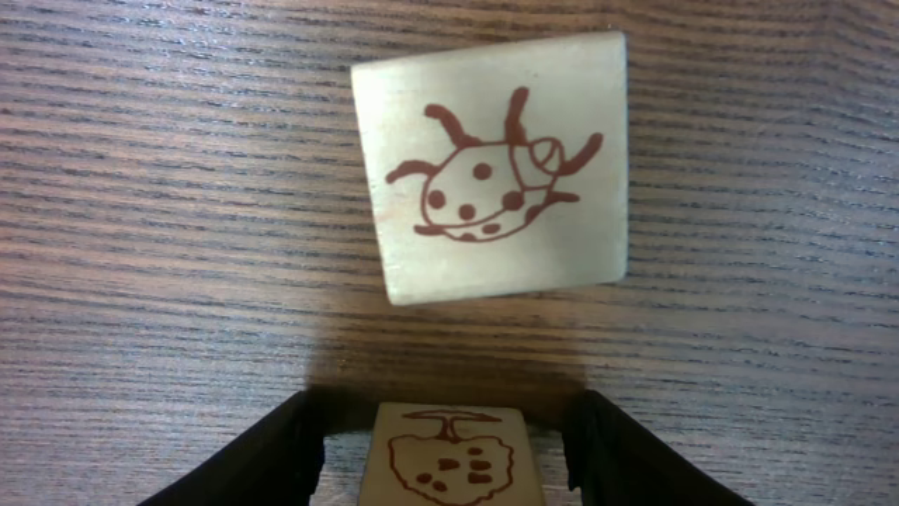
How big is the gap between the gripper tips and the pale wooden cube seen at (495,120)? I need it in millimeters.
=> 66
